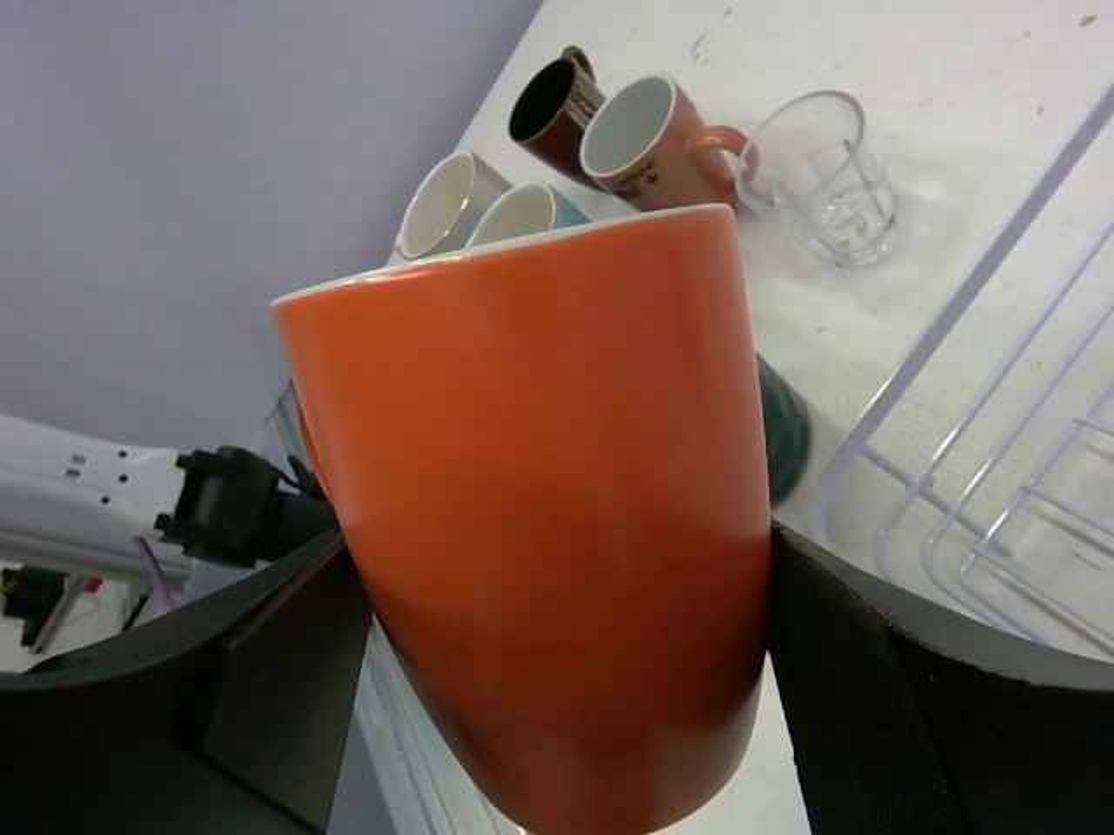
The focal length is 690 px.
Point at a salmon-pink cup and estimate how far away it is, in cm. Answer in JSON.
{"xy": [651, 152], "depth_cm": 36.8}
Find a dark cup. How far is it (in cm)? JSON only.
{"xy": [559, 103], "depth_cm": 48.1}
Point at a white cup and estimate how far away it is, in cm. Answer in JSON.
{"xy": [462, 187], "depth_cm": 46.4}
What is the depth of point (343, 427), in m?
0.10
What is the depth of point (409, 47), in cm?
72.6
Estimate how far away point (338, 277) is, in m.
0.81
